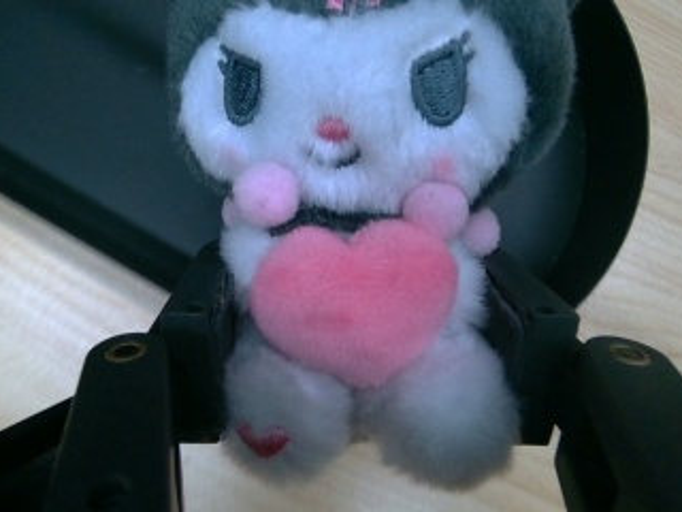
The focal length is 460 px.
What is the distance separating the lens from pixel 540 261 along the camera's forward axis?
0.171m

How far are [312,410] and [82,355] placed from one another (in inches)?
4.88

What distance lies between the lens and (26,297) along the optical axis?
0.157 m

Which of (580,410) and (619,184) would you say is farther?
(619,184)

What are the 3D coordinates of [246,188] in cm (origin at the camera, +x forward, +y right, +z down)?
(7.3, -1.5, -1.1)

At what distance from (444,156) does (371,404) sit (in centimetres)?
4.1

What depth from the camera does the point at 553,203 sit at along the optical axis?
0.563ft

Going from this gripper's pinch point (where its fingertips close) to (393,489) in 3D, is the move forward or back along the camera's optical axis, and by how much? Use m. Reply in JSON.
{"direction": "forward", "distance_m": 0.053}

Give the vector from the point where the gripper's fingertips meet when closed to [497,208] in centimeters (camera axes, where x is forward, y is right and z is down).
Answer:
(5.8, 5.5, -2.4)

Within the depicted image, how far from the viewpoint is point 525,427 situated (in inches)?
3.09

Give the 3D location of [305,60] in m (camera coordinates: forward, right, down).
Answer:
(0.069, -0.005, -0.029)

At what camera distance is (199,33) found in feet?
0.238

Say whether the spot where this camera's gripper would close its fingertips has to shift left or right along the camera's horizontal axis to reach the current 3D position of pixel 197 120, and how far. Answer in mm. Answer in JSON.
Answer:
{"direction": "left", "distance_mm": 25}

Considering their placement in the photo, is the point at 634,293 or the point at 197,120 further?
the point at 634,293

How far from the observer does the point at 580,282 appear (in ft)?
0.491

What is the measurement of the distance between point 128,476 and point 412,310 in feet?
0.143

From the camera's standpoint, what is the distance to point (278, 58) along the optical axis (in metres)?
0.069

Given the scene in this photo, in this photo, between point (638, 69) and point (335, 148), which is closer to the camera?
point (335, 148)

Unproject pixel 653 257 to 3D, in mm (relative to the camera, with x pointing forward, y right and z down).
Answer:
(178, 115, 0)

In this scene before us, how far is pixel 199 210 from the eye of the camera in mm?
161

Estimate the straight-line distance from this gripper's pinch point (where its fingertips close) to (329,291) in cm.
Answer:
4.3

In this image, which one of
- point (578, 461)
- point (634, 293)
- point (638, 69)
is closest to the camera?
point (578, 461)

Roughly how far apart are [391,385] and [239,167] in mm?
43

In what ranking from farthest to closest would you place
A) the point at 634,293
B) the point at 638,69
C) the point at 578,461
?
the point at 634,293, the point at 638,69, the point at 578,461

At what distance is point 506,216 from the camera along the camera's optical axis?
171mm

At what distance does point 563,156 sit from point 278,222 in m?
0.136
